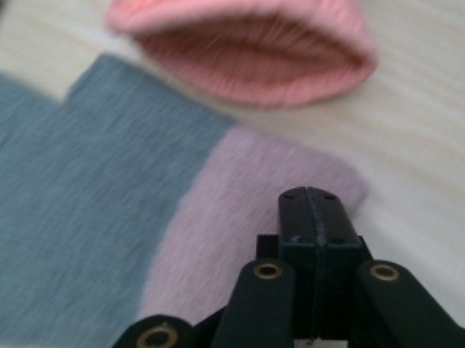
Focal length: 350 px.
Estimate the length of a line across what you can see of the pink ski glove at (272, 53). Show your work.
Actual span ≈ 9.7 cm
Endpoints: (146, 53), (374, 53)
Apparent span = 374 - 146 = 228 px
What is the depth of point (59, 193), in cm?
13.0
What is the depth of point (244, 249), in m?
0.126
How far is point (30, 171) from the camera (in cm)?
13.2
